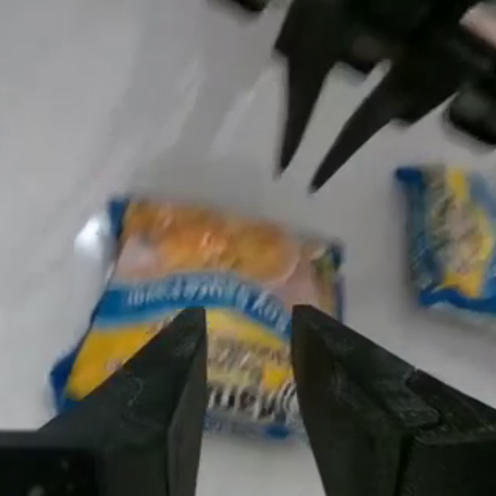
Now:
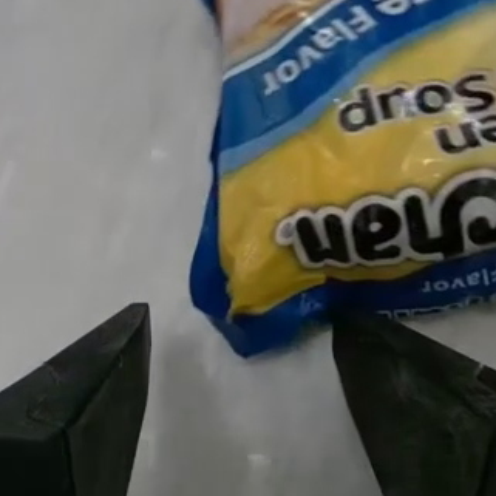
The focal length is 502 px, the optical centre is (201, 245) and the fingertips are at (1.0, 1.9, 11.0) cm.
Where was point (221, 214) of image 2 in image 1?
[83, 346]
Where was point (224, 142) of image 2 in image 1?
[99, 314]
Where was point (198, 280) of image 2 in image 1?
[58, 371]
